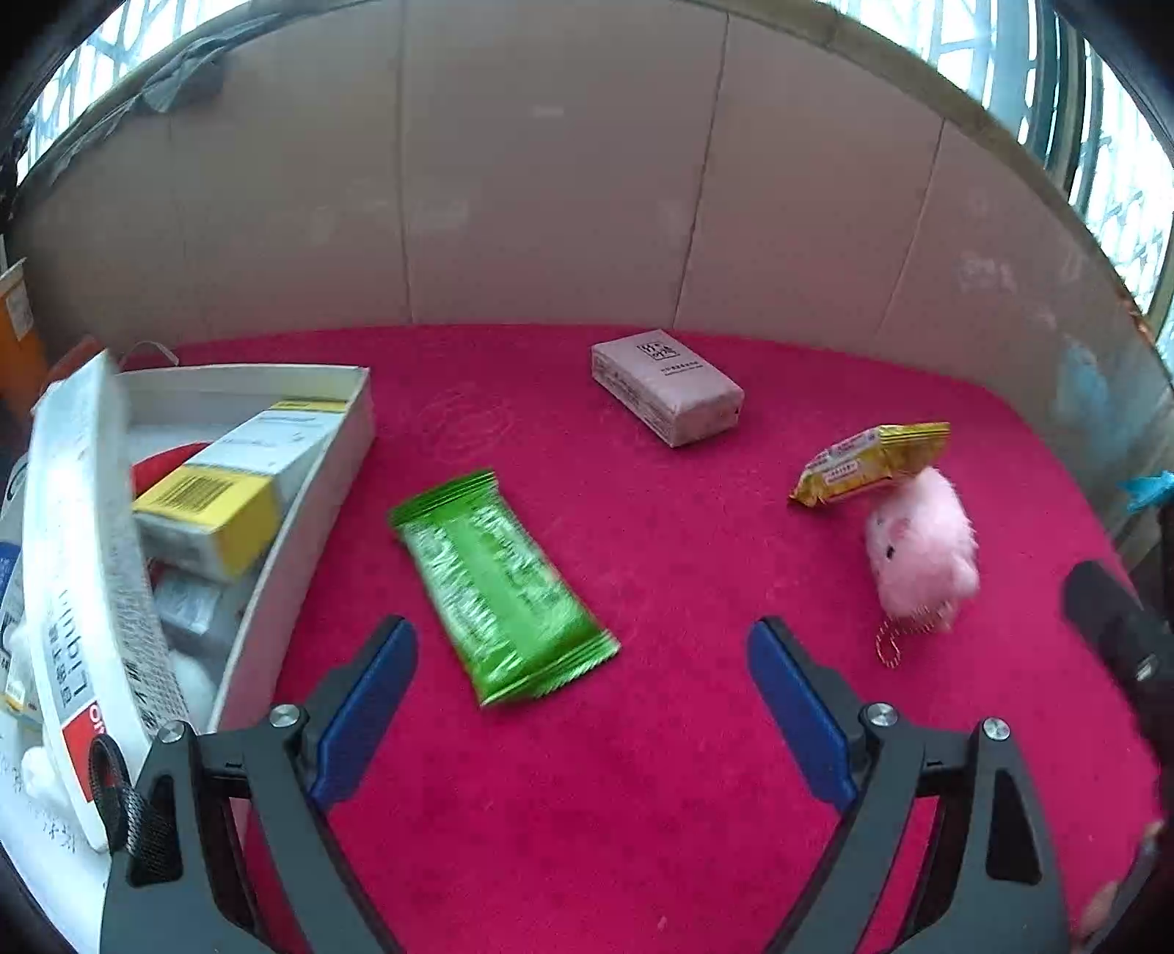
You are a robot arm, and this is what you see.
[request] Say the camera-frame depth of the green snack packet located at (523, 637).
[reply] 13.8cm
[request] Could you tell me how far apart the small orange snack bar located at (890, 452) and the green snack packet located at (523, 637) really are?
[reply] 14.1cm
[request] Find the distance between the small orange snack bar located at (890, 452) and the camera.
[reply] 13.1cm
